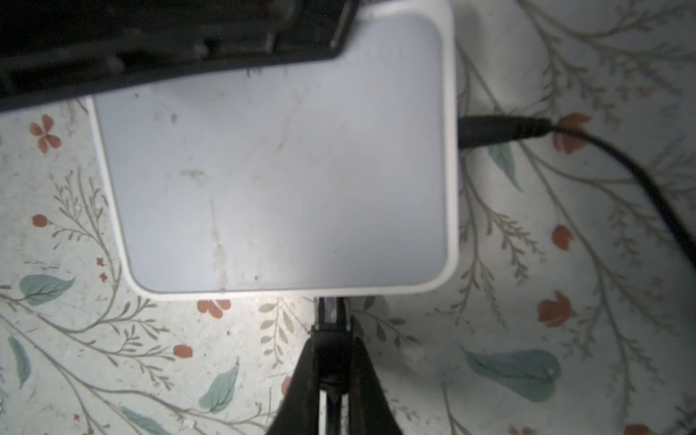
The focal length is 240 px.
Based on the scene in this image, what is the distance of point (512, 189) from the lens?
81 millimetres

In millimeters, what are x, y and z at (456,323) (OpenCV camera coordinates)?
(45, 39, 90)

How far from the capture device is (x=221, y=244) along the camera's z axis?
0.08 metres

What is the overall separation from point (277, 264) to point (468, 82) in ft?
0.27

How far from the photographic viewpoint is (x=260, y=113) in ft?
0.23

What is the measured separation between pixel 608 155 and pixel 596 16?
1.50 inches

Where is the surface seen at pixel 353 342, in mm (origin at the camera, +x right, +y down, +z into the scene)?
(7, 43, 86)

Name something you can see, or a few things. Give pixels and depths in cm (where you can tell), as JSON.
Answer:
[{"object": "black power connector", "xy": [497, 129]}, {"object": "black plug", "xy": [331, 323]}, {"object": "switch", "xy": [278, 158], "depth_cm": 7.1}]

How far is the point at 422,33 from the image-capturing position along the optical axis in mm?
62

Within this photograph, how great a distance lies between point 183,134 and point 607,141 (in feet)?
0.42

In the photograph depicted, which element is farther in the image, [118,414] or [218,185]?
[118,414]

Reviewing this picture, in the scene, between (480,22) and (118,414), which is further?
(118,414)

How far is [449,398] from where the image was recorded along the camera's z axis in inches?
3.75

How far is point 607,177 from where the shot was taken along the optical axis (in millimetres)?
77

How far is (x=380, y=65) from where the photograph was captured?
0.210 feet

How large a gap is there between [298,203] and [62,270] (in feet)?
0.40

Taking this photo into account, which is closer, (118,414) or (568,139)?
(568,139)

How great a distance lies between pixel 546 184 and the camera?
80 millimetres
